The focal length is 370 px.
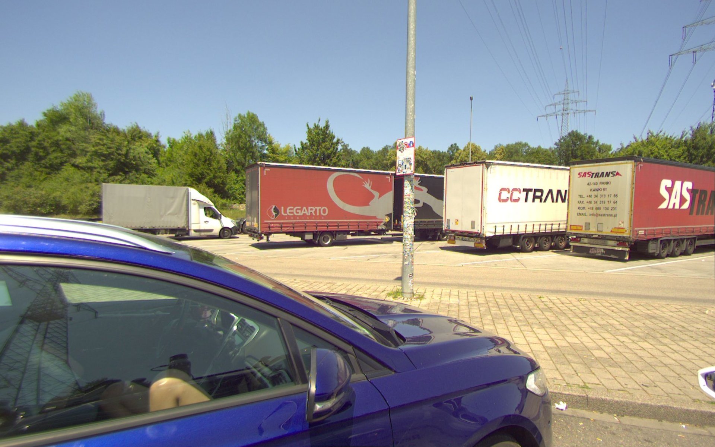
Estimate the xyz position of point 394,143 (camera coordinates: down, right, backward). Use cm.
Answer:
(-144, 63, -668)

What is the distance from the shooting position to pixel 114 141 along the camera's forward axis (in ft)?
119

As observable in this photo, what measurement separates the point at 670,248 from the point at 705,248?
4533mm

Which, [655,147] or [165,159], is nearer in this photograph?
[655,147]

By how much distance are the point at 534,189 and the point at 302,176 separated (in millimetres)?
11233

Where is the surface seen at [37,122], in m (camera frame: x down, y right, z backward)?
(-11.39, -36.86, -41.93)

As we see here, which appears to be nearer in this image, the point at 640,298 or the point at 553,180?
the point at 640,298

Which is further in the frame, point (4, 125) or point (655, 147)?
point (4, 125)

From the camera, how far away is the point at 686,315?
5536 mm

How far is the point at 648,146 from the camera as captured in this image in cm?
3719

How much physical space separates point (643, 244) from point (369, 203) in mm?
12544

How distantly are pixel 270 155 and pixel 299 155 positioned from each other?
4660mm

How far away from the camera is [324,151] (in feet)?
143

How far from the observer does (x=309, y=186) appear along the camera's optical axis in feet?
60.8

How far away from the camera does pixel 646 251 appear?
15.7m

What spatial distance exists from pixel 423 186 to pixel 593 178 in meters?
9.12

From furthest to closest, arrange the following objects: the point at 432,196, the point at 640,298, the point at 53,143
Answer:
the point at 53,143 → the point at 432,196 → the point at 640,298

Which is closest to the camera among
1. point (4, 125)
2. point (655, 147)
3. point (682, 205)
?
point (682, 205)

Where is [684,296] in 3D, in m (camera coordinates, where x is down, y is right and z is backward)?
(1.40, 6.70, -7.57)

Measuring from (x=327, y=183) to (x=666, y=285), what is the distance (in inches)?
555

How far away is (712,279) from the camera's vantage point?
1024cm

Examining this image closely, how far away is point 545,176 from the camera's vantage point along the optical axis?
58.8 ft

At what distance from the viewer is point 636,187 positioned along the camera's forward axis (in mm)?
14447
